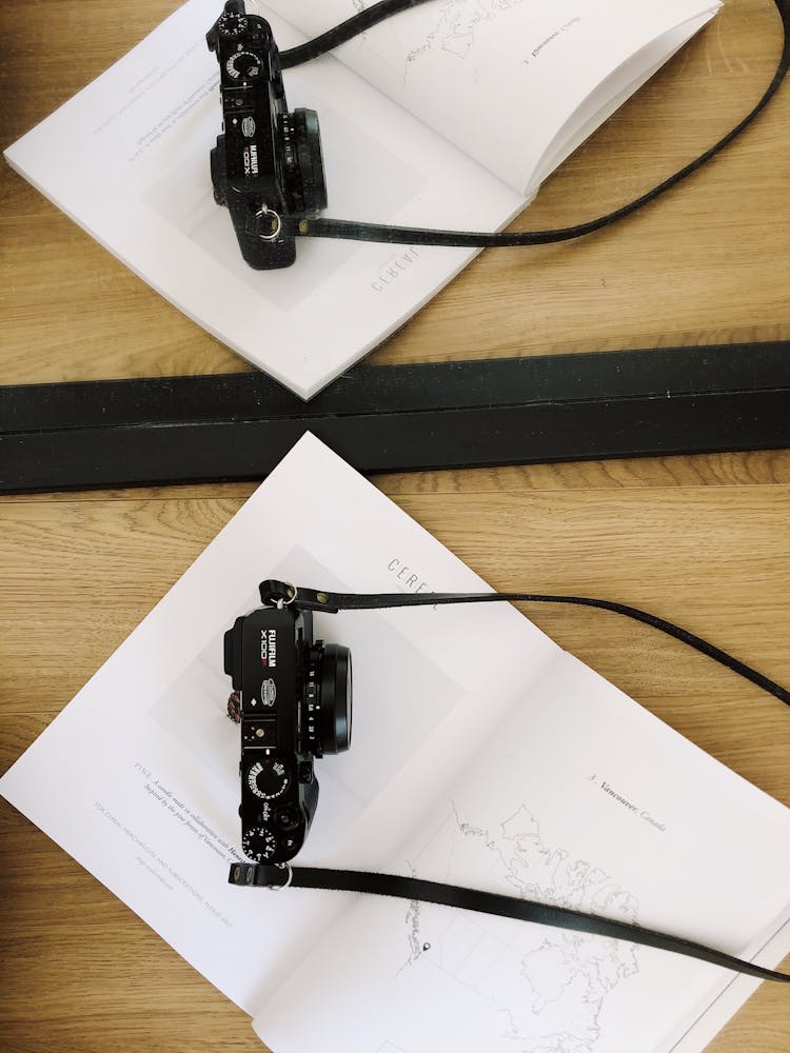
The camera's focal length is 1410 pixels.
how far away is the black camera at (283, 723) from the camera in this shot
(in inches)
26.5in, roughly.
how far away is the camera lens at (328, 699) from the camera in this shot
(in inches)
27.0in, roughly.
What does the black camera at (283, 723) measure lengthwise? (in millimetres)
123mm.
